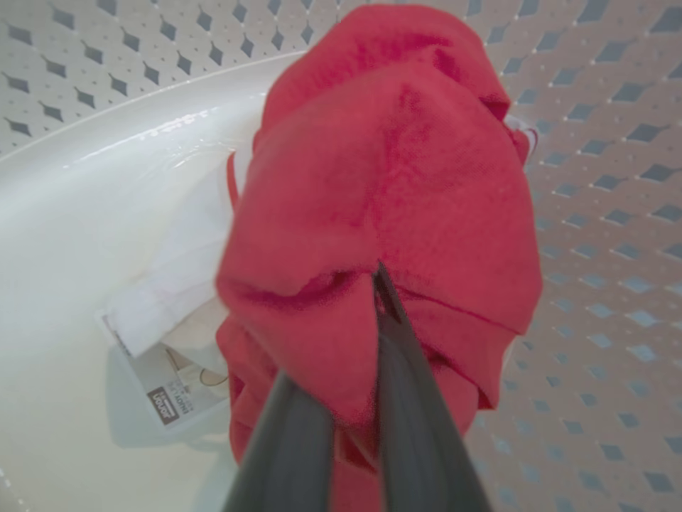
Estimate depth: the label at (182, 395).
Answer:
Roughly 158 millimeters.
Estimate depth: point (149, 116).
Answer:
Roughly 138 millimeters.
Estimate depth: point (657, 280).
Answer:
Roughly 100 millimeters.
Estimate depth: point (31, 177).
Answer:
Roughly 137 millimeters.
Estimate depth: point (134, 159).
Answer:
Roughly 147 millimeters.
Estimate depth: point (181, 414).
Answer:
Roughly 159 millimeters.
